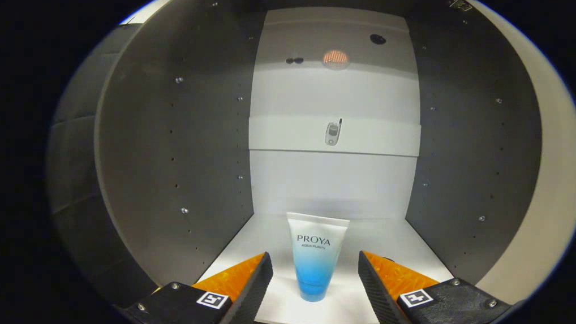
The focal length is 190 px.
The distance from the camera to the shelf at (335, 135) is 34.2 centimeters.
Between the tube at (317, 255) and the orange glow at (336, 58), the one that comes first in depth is the tube.
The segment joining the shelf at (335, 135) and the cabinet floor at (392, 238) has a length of 24.7 centimeters.
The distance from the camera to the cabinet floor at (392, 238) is 26.4 centimeters.
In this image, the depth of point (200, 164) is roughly 23.1 centimeters.
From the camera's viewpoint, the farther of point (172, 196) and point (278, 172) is point (278, 172).
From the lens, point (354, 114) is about 32.9 centimeters away.
